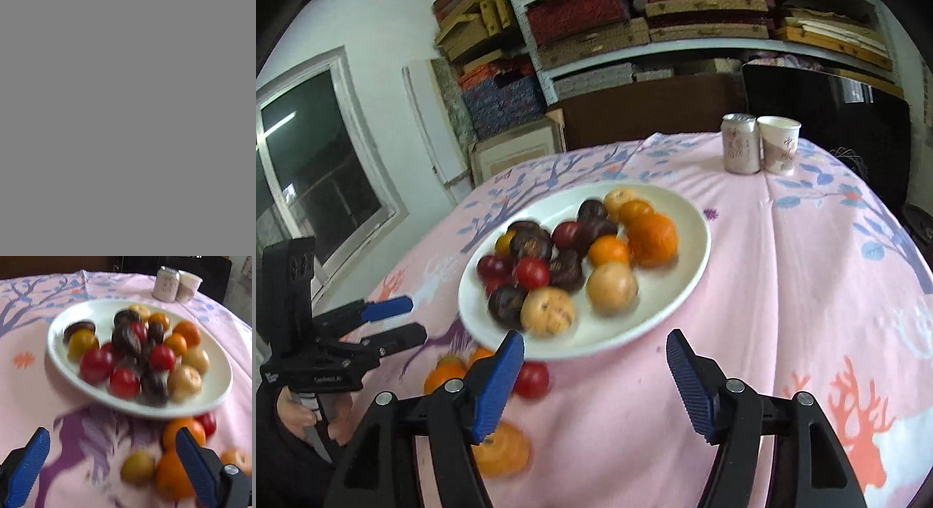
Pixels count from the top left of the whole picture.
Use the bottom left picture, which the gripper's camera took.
Of the drink can seen at <166, 284> and the point at <46, 309>, the camera is farther from the drink can seen at <166, 284>.
Between the point at <87, 417> and the paper cup seen at <188, 286>, the one that lies farther from the camera is the paper cup seen at <188, 286>.
Looking through the camera, the point at <129, 450> is about 17.3cm away.
Taking depth into account, the paper cup seen at <188, 286> and the drink can seen at <166, 284> are 7.1cm apart.
